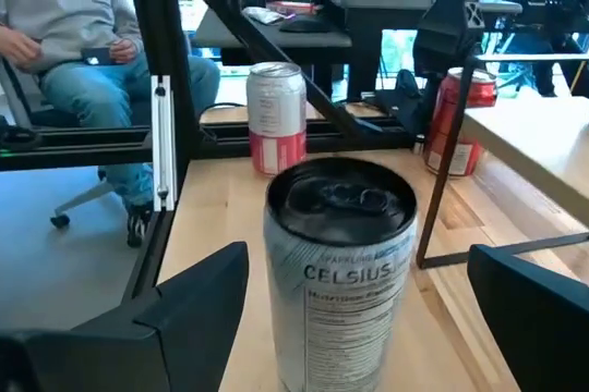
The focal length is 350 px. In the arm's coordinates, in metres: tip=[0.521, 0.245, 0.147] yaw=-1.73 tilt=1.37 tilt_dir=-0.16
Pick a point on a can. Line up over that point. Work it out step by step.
Can: at (341, 271)
Going straight down, the gripper lands at: (362, 326)
Offset right in the image ≈ -0.008 m
Offset up in the image ≈ 0.005 m
Image right, in the arm's axes = (cos(yaw), sin(yaw)) = (cos(-1.73), sin(-1.73)) = (-0.159, -0.987)
Image up, in the arm's axes = (-sin(yaw), cos(yaw)) = (0.987, -0.159)
Move = offset right * image right + offset up * image up = -0.008 * (-0.159, -0.987) + 0.005 * (0.987, -0.159) = (0.006, 0.007) m
Goal = tip + move = (0.521, 0.245) + (0.006, 0.007) = (0.527, 0.252) m
Distance to move = sqrt(0.006^2 + 0.007^2) = 0.009 m
Lined up to begin with (within 0.02 m)? 0.009 < 0.02, so yes
